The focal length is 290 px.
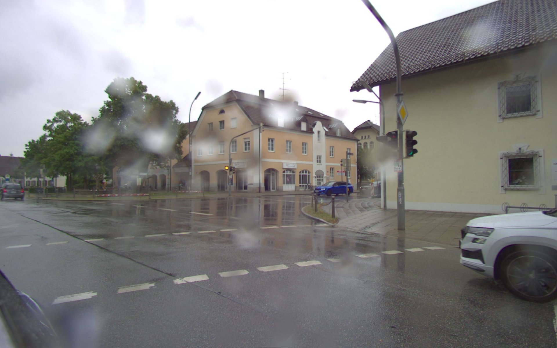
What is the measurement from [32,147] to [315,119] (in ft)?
179

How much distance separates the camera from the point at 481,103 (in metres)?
11.8

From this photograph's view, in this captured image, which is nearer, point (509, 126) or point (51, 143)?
point (509, 126)

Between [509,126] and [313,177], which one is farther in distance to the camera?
[313,177]

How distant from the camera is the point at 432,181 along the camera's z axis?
12.9 metres

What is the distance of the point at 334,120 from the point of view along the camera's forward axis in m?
50.1

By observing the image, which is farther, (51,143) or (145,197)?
(51,143)

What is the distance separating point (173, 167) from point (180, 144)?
7974mm

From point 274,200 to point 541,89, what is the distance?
28758mm

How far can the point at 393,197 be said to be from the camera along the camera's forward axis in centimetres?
1406

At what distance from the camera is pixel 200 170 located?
40688 millimetres

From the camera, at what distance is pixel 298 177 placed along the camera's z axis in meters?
38.8

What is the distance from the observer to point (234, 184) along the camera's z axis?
121ft

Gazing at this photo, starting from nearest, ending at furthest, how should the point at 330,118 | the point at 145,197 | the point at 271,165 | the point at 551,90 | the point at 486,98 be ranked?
1. the point at 551,90
2. the point at 486,98
3. the point at 145,197
4. the point at 271,165
5. the point at 330,118

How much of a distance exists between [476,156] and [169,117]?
31.4m

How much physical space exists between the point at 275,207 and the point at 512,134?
2790 centimetres

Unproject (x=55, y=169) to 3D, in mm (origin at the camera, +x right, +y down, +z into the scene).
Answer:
(-32186, -524, 42625)

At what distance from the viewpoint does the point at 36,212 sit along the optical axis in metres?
14.5

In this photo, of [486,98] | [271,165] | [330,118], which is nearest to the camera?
[486,98]

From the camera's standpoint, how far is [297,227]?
127 ft

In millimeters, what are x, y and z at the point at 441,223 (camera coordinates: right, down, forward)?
(7317, 2149, 12659)

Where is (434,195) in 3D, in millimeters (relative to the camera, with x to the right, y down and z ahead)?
(7130, 950, 12872)

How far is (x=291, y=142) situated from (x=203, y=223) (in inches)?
638
